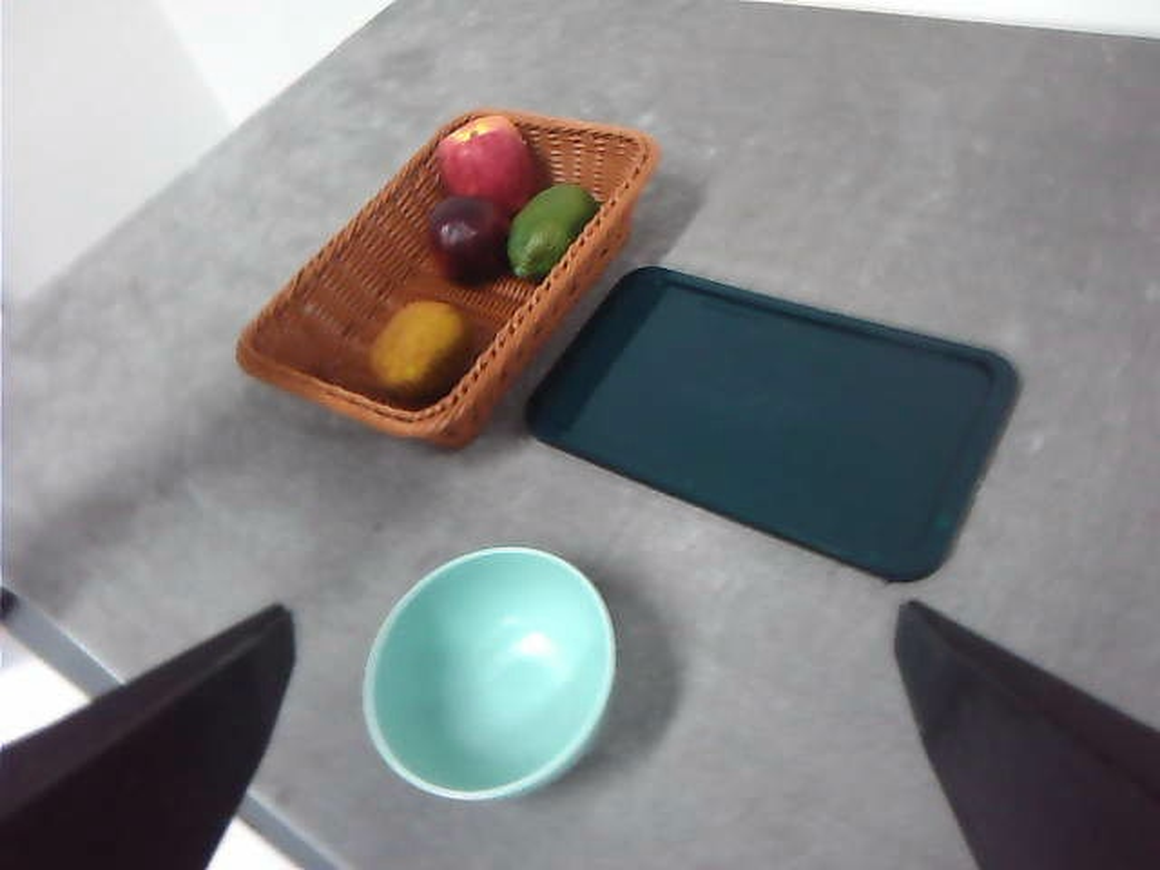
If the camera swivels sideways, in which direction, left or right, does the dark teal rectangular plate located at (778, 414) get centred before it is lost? right
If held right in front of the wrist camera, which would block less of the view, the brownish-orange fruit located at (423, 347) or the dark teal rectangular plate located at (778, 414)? the brownish-orange fruit
